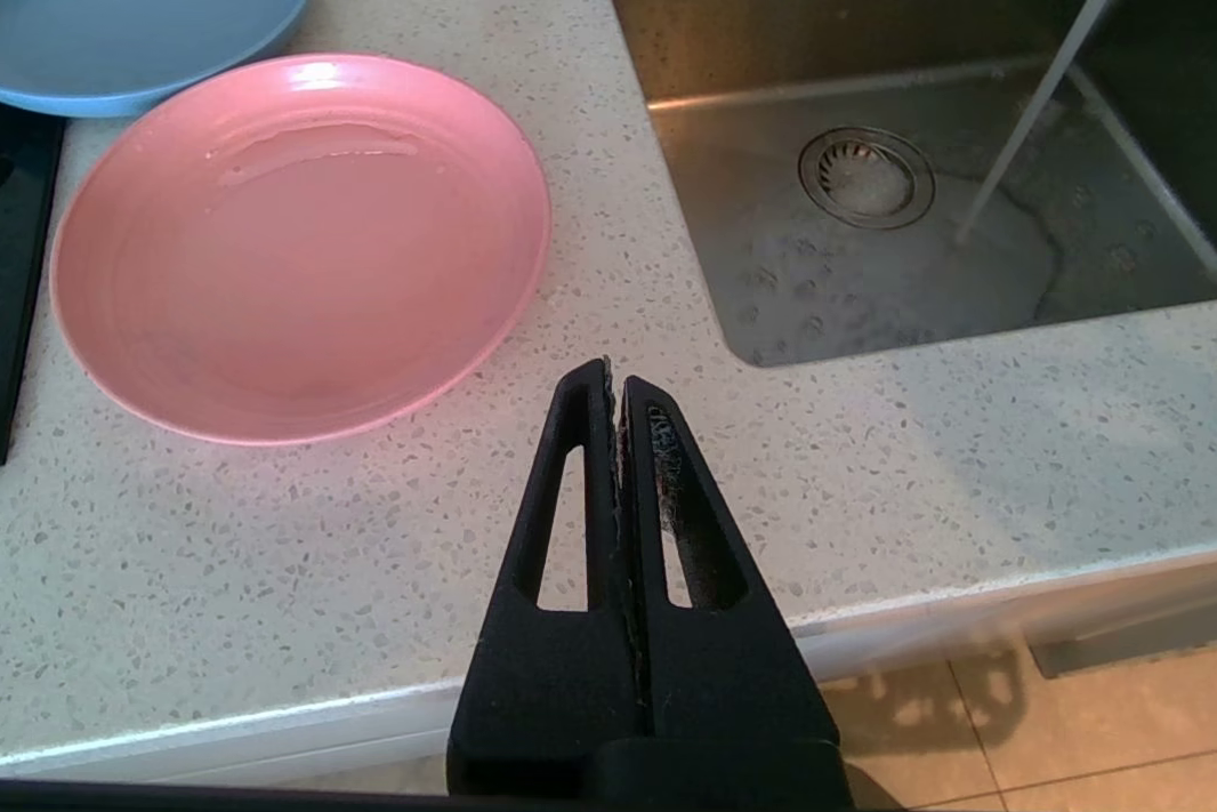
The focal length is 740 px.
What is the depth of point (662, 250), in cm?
32.0
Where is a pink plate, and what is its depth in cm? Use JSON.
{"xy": [298, 252], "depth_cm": 33.8}
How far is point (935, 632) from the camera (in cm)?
28.9
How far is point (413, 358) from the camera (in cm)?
30.2
